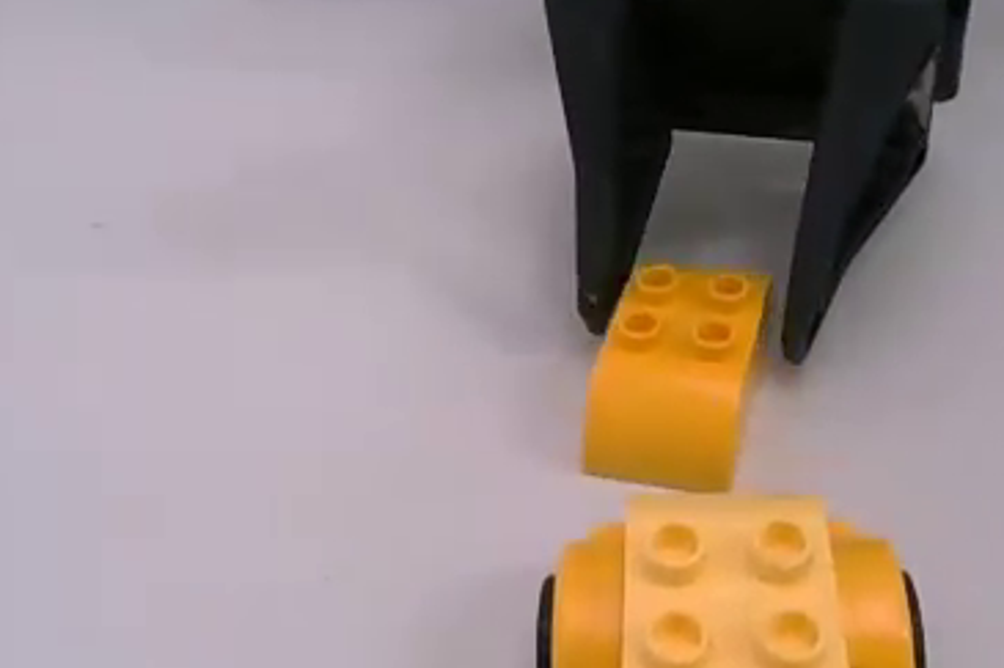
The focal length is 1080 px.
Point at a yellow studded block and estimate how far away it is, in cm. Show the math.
Location: (669, 391)
Endpoints: (599, 362), (748, 387)
Apparent size = √((748 - 599)² + (387 - 362)²) = 151 px
Physical size ≈ 3.2 cm
Distance = focal length × physical size / apparent size = 1080 × 3.2 / 151 = 22.9 cm
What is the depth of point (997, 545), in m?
0.211
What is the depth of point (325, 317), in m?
0.277
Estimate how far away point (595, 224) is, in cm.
24.7
